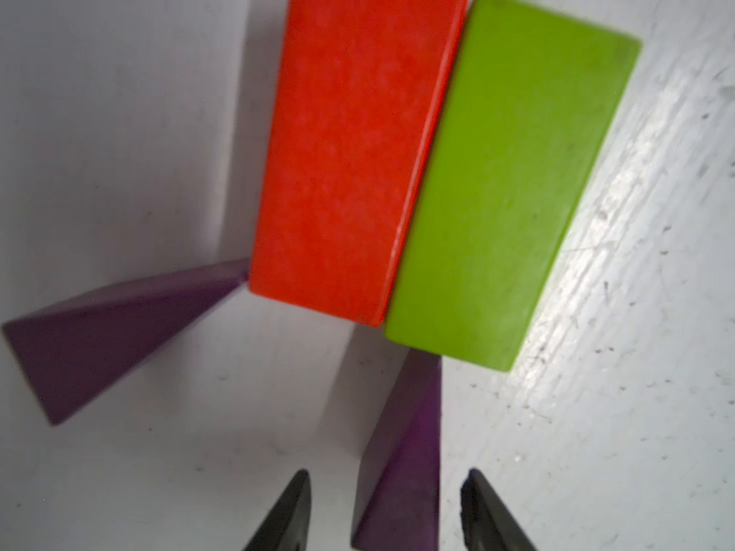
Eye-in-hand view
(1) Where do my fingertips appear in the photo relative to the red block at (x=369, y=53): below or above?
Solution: Below
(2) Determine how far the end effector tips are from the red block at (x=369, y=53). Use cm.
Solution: About 9.6cm
